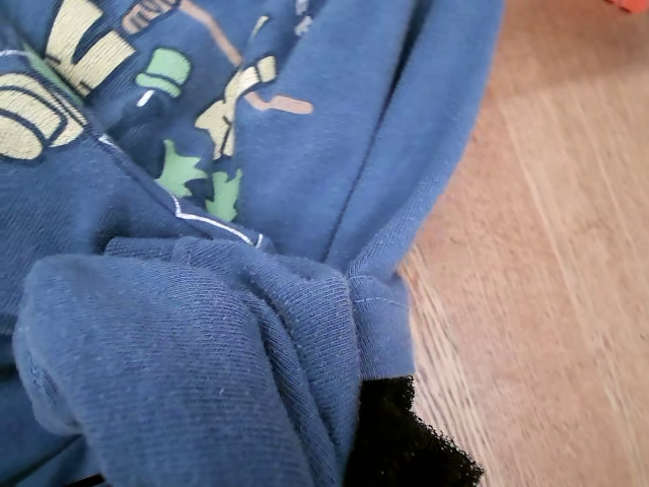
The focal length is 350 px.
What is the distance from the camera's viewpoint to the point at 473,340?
18.0 centimetres

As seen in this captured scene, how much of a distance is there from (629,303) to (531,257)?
0.234ft

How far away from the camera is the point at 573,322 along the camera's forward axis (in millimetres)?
192

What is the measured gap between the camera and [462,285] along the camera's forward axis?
17.9 centimetres

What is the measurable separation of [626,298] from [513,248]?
0.263 ft

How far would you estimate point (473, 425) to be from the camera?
180 mm

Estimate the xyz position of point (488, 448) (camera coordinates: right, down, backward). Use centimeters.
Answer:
(8.4, 10.8, -18.1)

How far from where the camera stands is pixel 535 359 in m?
0.187

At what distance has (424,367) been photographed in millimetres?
176

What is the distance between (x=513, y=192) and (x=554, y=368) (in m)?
0.098

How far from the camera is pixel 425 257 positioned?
0.176 metres

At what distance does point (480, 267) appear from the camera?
0.594 ft

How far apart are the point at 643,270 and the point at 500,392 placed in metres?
0.115

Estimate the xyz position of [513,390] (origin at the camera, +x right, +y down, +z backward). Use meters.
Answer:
(0.099, 0.079, -0.184)

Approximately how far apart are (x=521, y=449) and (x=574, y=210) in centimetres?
13.2

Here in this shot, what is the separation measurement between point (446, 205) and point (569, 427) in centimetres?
14.1

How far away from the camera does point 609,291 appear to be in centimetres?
19.7

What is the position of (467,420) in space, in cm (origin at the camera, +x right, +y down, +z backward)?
(7.3, 9.2, -18.0)
